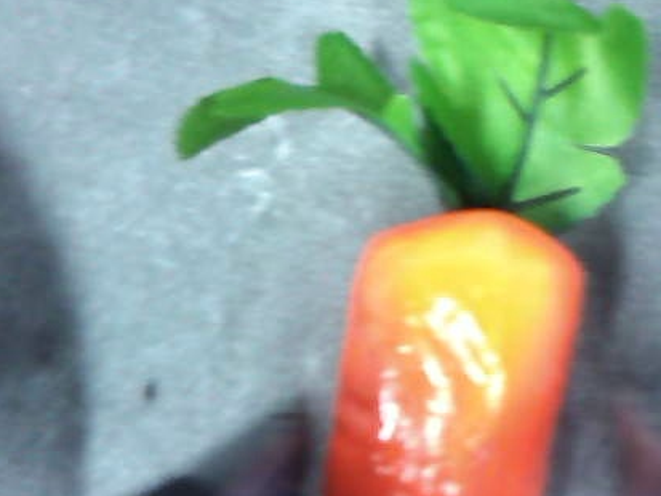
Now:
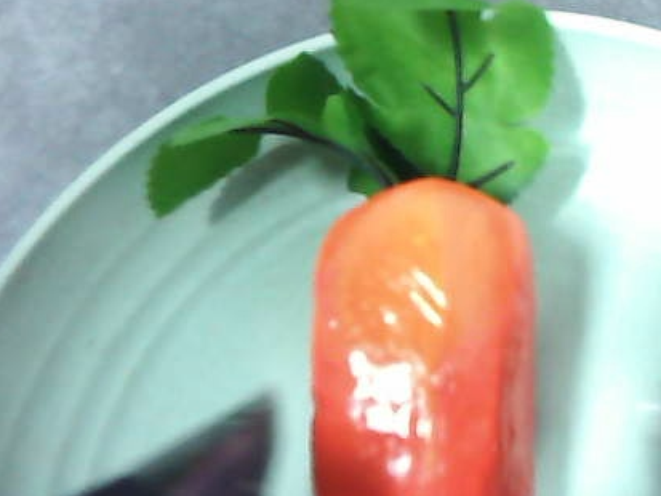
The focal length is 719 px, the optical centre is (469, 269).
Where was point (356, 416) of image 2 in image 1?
moved
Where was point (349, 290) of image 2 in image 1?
moved
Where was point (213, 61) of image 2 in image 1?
out of view
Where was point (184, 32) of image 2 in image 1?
out of view
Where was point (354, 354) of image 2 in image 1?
moved
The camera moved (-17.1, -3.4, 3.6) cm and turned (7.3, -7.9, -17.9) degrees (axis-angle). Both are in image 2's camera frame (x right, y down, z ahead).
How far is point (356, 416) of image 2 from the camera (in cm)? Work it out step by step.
Match in image 1: it moved, so can't triangulate
Depth by eye ≈ 11.0 cm
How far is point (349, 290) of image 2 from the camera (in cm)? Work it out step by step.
Match in image 1: it moved, so can't triangulate
Depth by eye ≈ 11.6 cm
